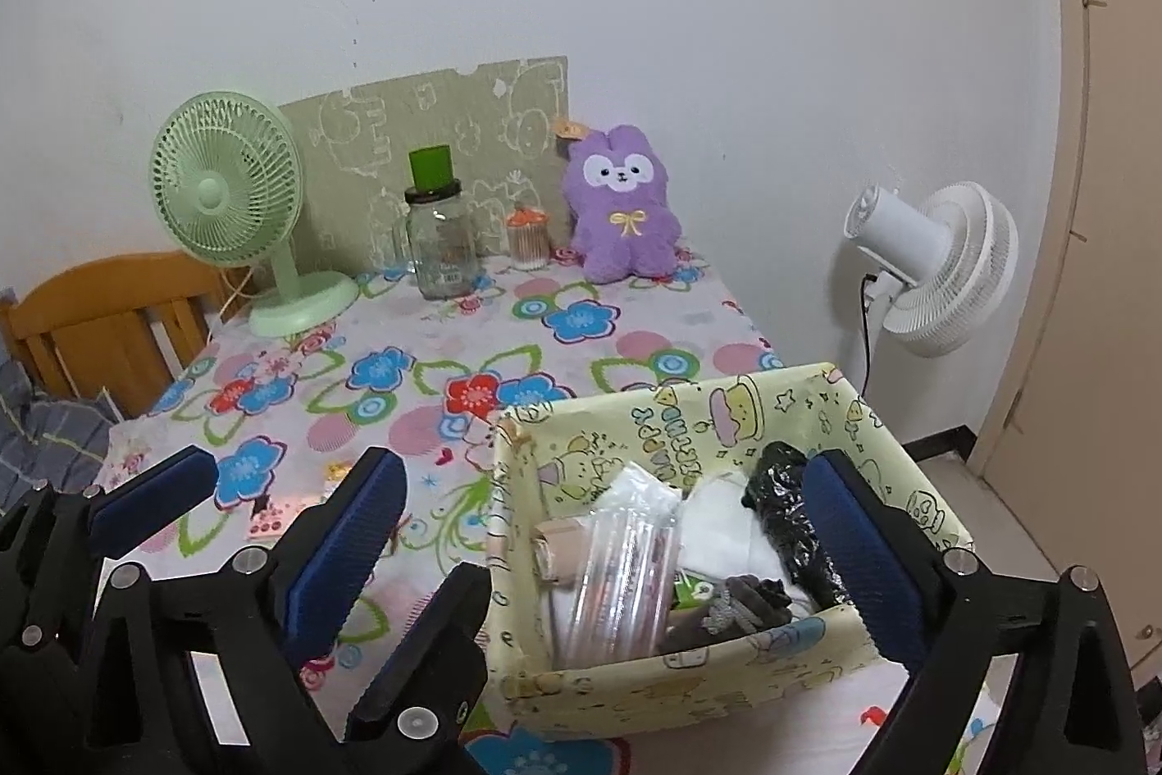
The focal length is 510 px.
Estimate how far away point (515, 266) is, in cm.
68.7
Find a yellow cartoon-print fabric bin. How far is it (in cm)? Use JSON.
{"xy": [555, 452], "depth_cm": 27.2}
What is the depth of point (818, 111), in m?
0.709
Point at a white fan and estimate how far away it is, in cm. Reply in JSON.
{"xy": [946, 256], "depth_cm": 61.3}
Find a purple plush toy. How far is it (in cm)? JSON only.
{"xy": [614, 185], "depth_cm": 62.0}
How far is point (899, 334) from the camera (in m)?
0.674
